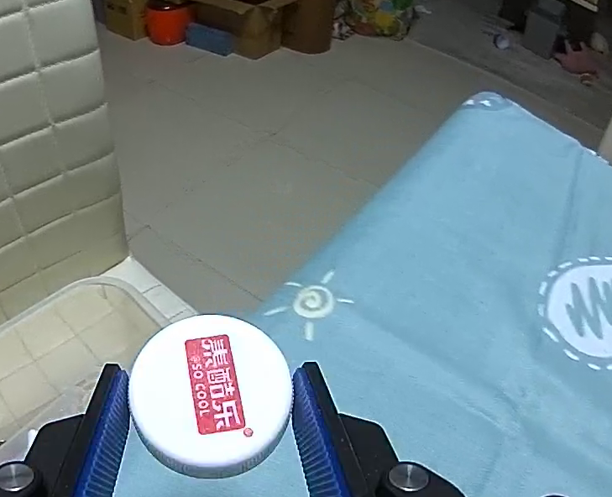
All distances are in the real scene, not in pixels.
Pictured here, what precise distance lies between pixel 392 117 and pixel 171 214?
37.61 inches

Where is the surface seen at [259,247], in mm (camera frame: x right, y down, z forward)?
(-123, -4, 1385)

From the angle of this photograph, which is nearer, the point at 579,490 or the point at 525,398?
the point at 579,490

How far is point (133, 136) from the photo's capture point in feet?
5.422

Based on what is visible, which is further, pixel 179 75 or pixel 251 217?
pixel 179 75

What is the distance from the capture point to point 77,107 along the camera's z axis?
1.583 feet

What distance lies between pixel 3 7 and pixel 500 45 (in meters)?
2.835

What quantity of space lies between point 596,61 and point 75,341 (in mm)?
3457

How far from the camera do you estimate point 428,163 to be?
0.404 m

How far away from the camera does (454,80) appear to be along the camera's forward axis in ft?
7.349

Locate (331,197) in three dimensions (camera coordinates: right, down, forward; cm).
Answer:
(7.7, -15.2, 155.7)

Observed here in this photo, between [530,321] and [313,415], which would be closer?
[313,415]

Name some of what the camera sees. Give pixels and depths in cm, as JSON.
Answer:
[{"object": "white bottle cap", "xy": [210, 404], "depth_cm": 11.2}]

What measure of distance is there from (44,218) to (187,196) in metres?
0.958

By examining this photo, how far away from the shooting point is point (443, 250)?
1.099 ft

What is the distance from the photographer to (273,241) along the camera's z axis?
1402 millimetres

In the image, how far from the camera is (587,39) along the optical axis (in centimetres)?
271.1

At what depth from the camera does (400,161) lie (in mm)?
1728
